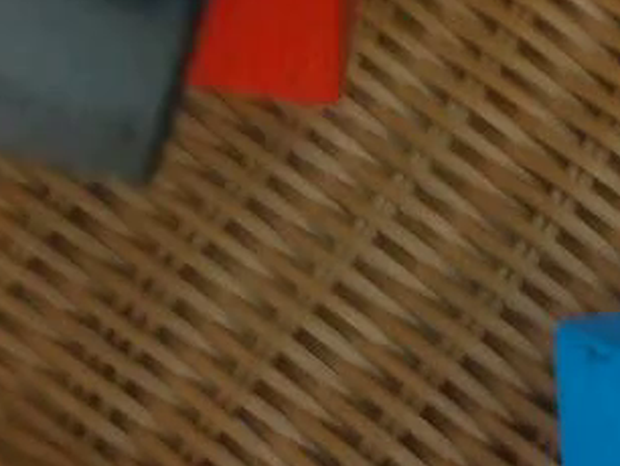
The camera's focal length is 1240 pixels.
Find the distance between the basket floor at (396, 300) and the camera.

around 21.6 cm

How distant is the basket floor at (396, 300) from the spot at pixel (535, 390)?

around 2.9 cm

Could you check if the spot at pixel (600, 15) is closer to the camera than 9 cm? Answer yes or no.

no

